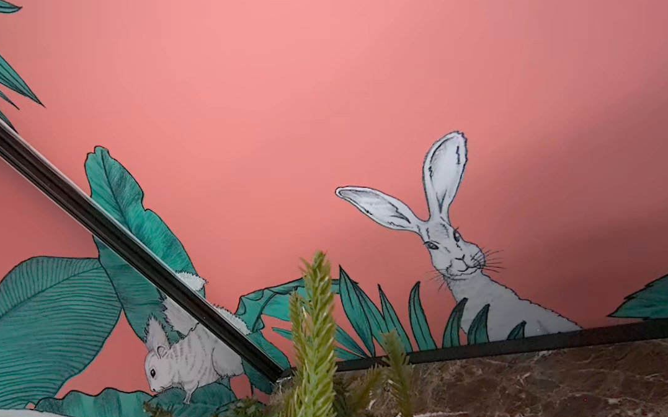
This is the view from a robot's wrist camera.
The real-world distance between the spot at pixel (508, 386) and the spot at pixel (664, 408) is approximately 6 inches.
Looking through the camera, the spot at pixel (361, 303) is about 26 inches away.
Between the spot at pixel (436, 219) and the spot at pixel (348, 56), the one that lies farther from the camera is the spot at pixel (436, 219).
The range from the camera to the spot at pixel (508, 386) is 20 inches.
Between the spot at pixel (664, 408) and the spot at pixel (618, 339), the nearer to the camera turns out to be the spot at pixel (664, 408).
